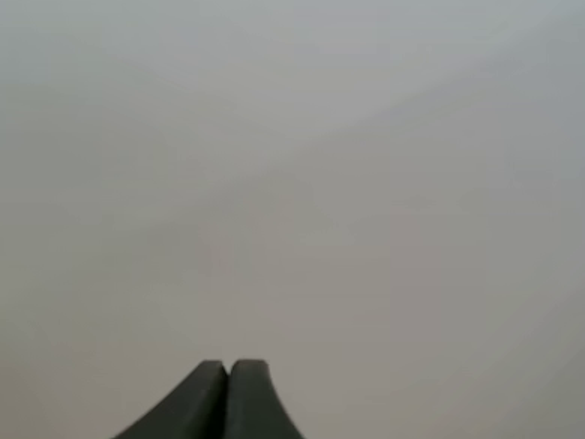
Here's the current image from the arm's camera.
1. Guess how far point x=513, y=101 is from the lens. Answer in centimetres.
35.9 cm
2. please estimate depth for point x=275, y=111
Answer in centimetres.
35.7 cm
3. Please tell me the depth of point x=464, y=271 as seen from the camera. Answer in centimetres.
41.2 cm
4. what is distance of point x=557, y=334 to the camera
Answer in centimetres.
44.0 cm
